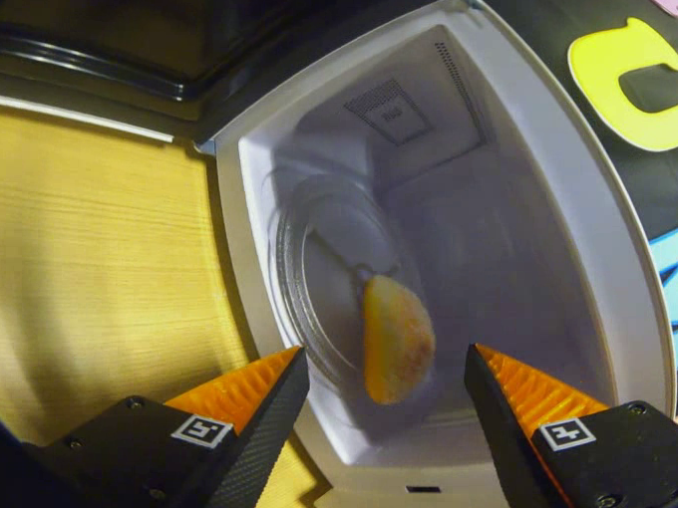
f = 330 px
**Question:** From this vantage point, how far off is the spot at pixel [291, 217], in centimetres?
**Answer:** ~23.7 cm

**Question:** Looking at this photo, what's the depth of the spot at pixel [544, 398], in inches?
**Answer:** ~3.4 in

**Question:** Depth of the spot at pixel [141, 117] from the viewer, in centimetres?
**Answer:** ~16.7 cm

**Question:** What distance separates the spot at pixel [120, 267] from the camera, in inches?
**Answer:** ~6.4 in

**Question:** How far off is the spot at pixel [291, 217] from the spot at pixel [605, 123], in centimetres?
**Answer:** ~51.8 cm

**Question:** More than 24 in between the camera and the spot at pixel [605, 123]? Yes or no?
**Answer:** No

